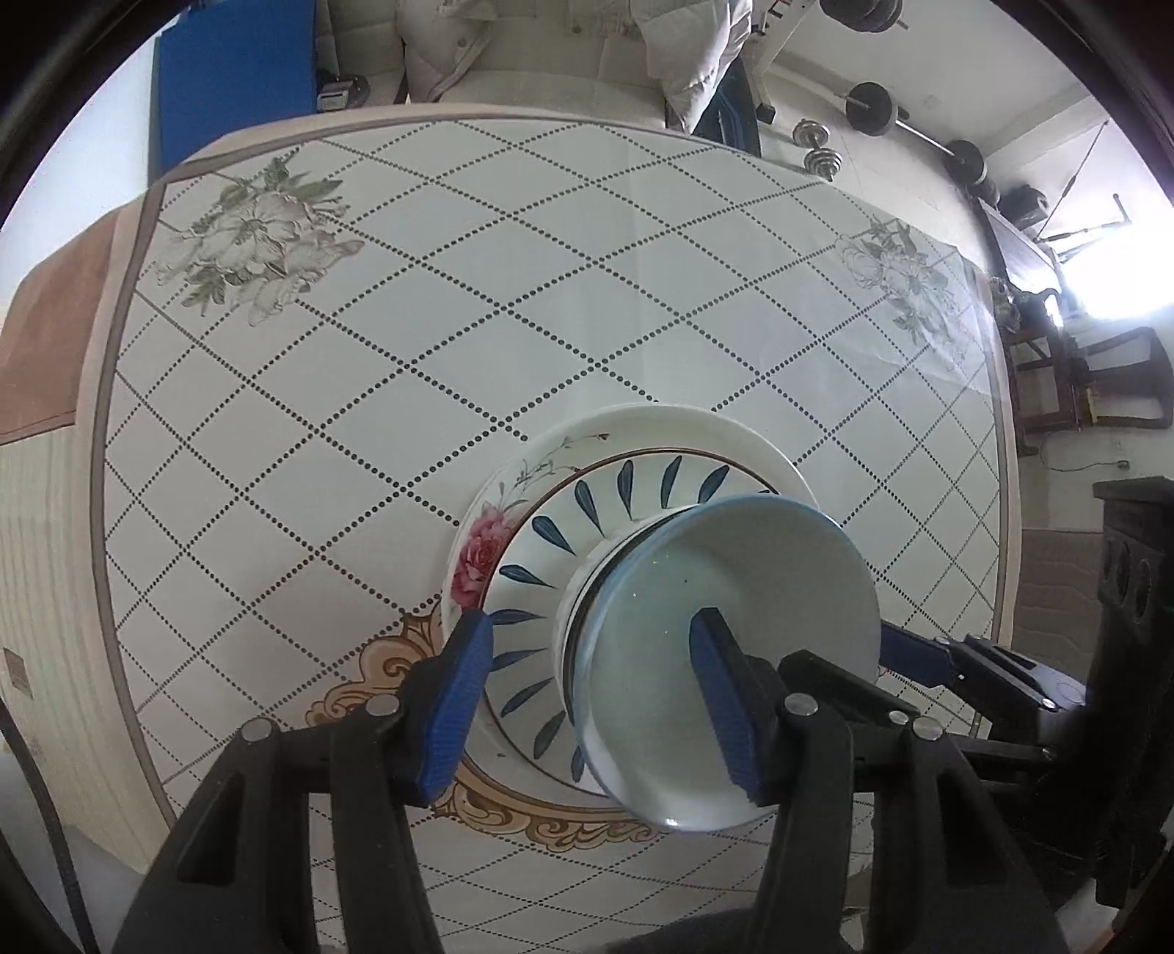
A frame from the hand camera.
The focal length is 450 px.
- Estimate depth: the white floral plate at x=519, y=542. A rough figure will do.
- The camera is 19cm from the white floral plate at x=519, y=542.
